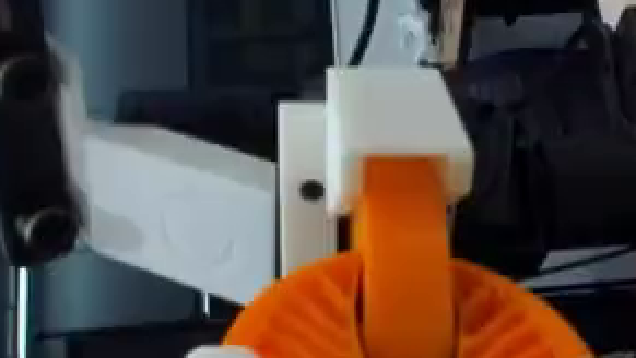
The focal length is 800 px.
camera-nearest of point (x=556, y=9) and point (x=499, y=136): Point (x=499, y=136).
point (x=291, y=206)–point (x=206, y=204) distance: 48 millimeters.
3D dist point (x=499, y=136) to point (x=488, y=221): 42 millimeters.
